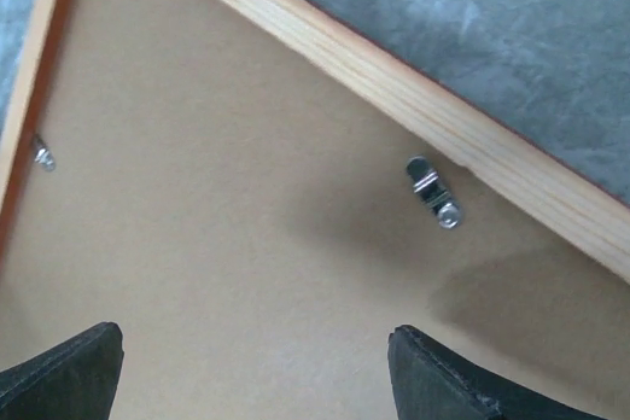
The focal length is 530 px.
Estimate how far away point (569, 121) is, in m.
0.143
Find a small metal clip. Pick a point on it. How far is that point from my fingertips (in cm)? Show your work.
Where the fingertips would meet: at (254, 335), depth: about 14.9 cm
Small metal clip: at (430, 190), depth: about 16.6 cm
Ahead = object depth - fingertip depth = 16.6 - 14.9 = 1.7 cm
Right of the fingertips: about 5.5 cm
Down from the fingertips: about -4.4 cm
Distance = sqrt(ahead^2 + right^2 + down^2) = sqrt(1.7^2 + 5.5^2 + (-4.4)^2) = 7.2 cm
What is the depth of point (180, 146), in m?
0.226
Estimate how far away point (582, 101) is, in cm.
14.0
